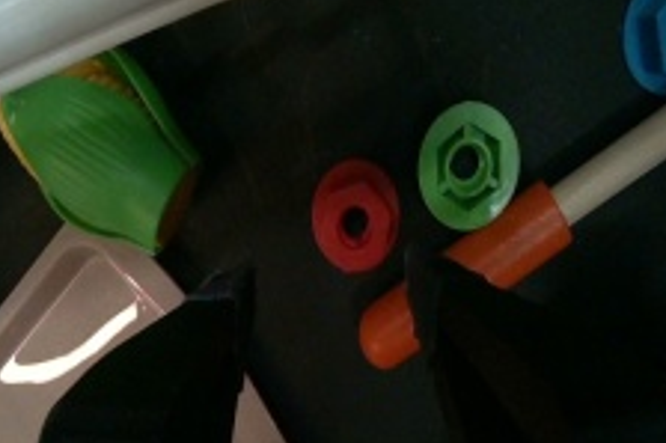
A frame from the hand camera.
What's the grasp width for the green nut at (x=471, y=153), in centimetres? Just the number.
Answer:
3.4
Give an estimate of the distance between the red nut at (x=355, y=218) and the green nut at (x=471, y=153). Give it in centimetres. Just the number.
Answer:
4.7
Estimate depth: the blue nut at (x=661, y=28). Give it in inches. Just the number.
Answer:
6.0
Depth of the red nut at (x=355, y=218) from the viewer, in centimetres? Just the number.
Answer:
18.4
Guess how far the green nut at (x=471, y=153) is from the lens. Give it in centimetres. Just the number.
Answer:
17.0
